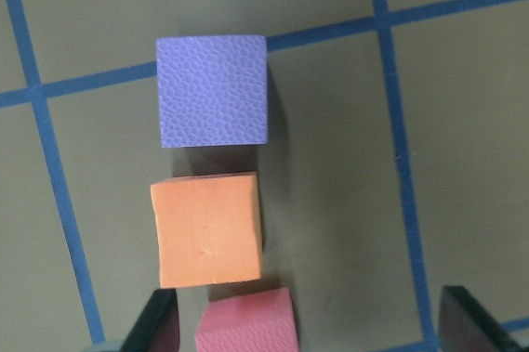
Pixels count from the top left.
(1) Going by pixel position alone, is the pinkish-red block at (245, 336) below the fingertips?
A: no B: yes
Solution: B
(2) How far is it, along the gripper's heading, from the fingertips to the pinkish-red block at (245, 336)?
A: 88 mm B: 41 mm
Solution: A
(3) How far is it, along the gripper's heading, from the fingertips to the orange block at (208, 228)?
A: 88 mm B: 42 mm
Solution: A
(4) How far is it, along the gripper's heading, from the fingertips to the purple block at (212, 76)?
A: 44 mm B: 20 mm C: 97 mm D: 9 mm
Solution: C
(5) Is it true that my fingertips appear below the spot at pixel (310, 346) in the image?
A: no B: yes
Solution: A
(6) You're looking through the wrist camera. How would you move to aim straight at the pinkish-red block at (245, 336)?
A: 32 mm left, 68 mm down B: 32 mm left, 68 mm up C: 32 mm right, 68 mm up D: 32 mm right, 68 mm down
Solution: A
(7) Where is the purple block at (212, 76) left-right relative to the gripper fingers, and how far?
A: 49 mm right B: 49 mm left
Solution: B
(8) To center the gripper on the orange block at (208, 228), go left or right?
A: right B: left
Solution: B
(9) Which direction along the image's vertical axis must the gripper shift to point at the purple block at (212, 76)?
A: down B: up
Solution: B
